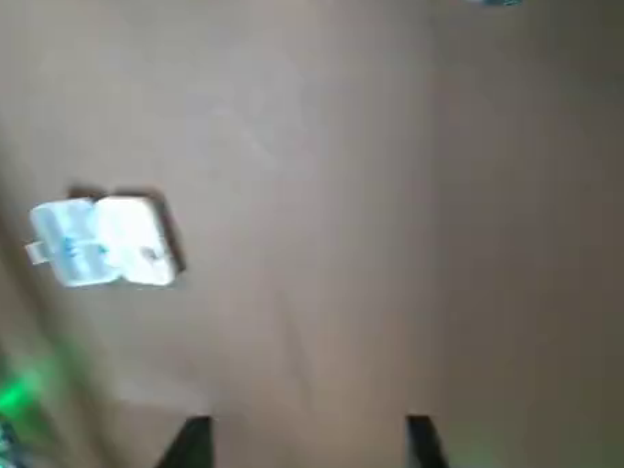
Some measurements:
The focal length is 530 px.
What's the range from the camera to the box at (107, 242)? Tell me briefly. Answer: 641 mm, roughly.
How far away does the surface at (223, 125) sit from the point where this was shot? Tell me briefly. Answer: Looks like 517 mm.
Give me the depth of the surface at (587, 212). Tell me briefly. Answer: Somewhere near 422 mm.
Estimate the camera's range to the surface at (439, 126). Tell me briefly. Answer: It's roughly 436 mm from the lens.
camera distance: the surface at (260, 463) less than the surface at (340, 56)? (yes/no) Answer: no
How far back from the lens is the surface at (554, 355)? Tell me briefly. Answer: 498 mm, roughly.
